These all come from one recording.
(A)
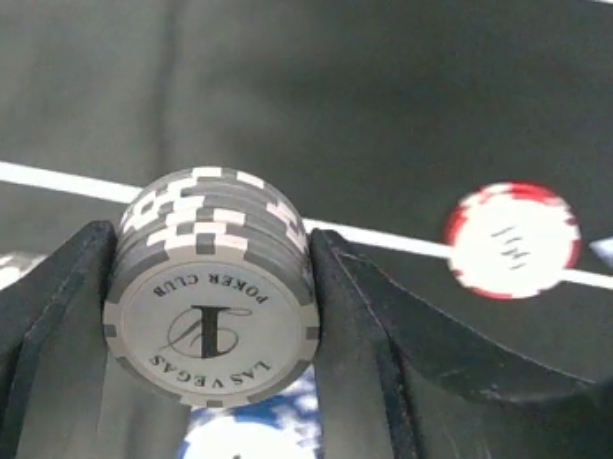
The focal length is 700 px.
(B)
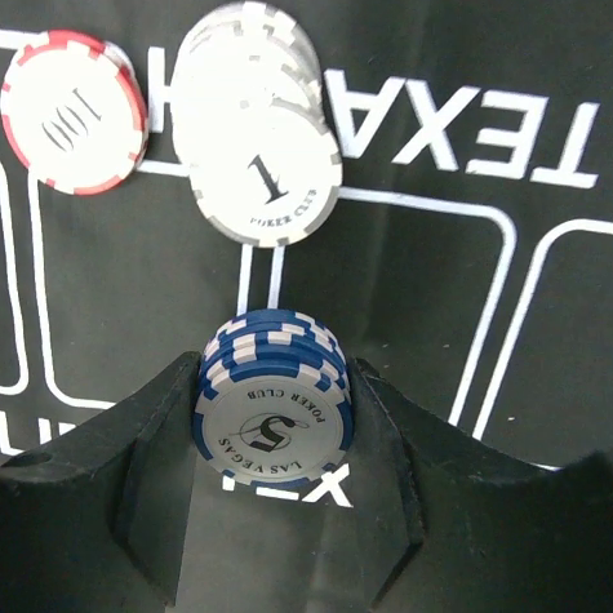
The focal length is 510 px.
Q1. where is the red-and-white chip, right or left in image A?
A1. Right.

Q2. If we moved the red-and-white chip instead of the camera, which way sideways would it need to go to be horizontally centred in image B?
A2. Right.

